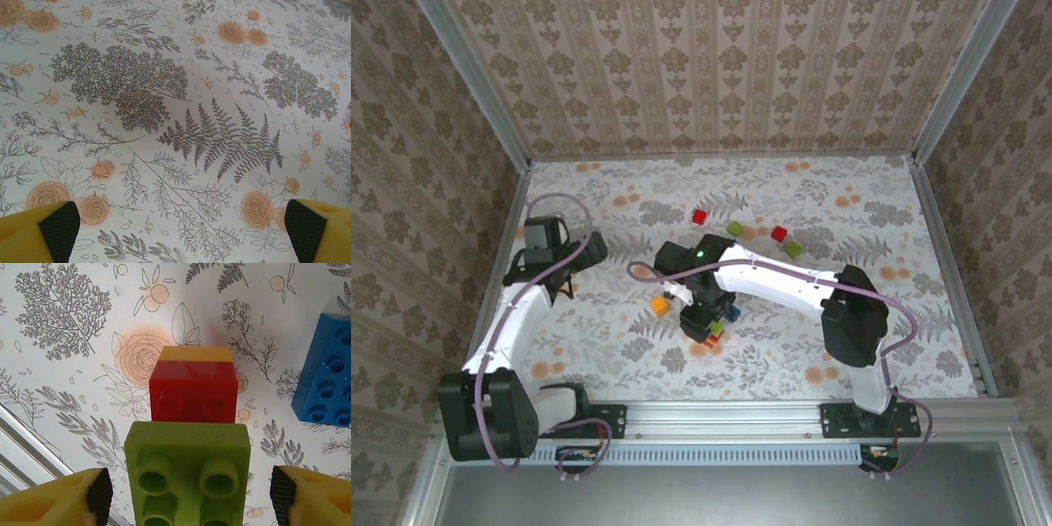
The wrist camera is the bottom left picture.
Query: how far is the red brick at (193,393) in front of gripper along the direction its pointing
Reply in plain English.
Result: Along the gripper's pointing direction, the red brick at (193,393) lies ahead of the fingertips by 1.5 cm.
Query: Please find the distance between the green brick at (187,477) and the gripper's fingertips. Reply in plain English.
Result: The distance from the fingertips to the green brick at (187,477) is 1.9 cm.
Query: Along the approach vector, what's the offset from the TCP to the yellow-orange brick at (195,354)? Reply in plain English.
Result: Only counting the approach direction, the yellow-orange brick at (195,354) is forward of the fingertip plane by 4.3 cm.
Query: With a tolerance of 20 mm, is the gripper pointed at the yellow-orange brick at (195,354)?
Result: no
